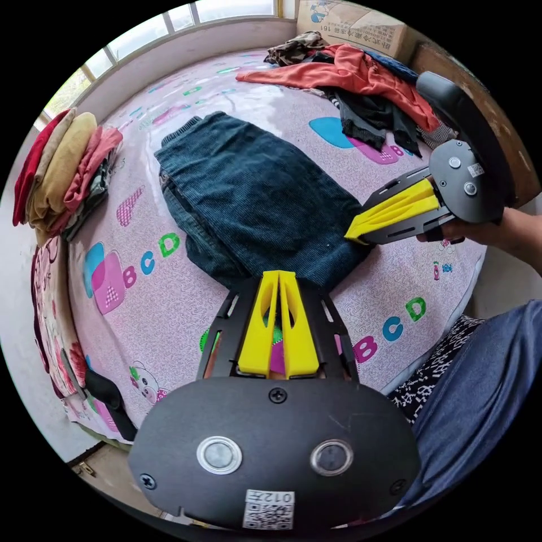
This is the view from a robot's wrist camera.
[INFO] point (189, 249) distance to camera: 10.0 inches
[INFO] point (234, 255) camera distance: 9.6 inches
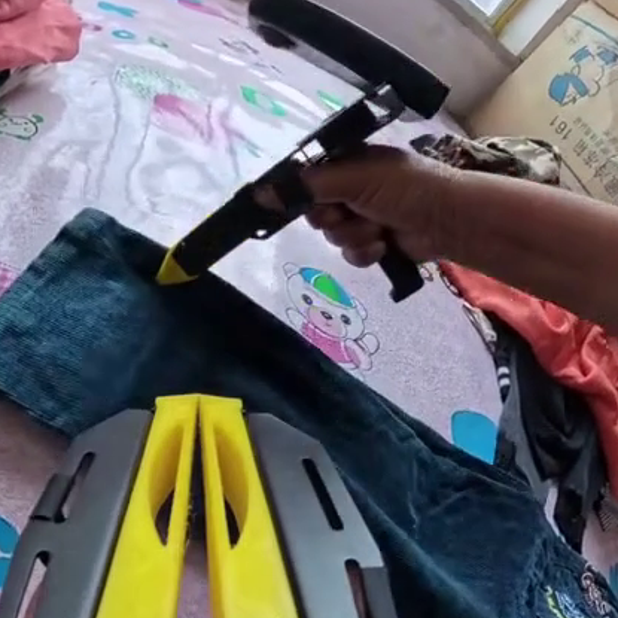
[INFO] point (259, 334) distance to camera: 15.7 inches
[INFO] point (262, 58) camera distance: 43.8 inches
